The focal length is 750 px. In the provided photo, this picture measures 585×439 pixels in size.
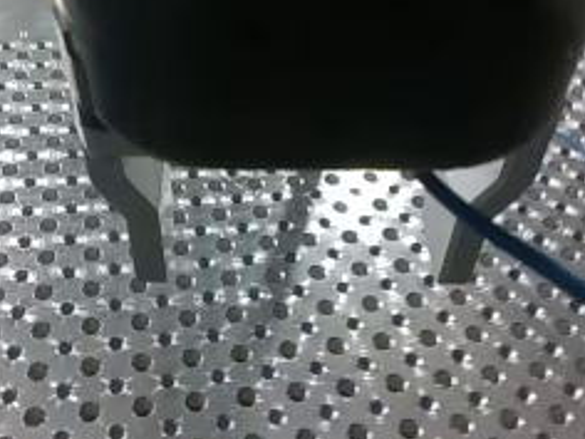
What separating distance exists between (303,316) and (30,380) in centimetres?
11.4

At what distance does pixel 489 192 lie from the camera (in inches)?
5.46

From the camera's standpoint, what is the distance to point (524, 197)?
388 millimetres

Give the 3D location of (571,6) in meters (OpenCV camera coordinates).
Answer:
(0.029, -0.022, 0.082)

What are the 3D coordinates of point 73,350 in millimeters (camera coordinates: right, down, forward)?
(-89, 53, 301)

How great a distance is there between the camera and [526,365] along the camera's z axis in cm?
31.6

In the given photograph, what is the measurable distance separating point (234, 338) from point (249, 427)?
0.04m

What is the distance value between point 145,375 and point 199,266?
0.199 feet

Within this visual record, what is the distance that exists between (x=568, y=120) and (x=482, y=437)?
0.715 feet

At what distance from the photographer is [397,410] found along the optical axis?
0.969 ft

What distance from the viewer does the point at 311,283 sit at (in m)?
0.34

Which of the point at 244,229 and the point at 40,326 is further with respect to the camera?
the point at 244,229

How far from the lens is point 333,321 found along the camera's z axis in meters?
0.32

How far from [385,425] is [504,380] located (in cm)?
5.5

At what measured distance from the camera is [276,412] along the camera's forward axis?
0.29m

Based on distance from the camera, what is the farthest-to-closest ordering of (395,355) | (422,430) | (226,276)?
(226,276) > (395,355) > (422,430)

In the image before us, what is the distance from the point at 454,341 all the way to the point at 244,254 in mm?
100

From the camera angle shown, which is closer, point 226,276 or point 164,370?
point 164,370

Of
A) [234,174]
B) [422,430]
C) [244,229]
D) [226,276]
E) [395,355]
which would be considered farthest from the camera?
[234,174]

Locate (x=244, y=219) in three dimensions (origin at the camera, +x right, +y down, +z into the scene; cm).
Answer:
(-2.3, 0.0, 36.0)

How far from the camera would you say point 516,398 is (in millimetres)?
305

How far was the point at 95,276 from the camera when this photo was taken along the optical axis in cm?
32.8

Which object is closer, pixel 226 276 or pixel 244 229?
pixel 226 276
